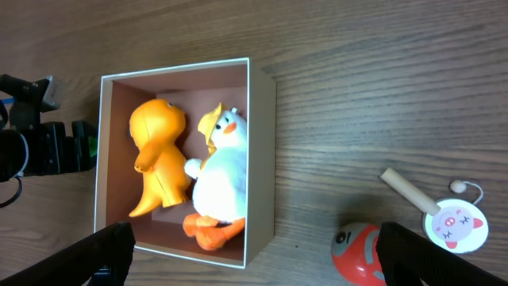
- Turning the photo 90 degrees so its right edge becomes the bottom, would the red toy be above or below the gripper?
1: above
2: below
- 2
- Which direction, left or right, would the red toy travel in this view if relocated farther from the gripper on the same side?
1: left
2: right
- 2
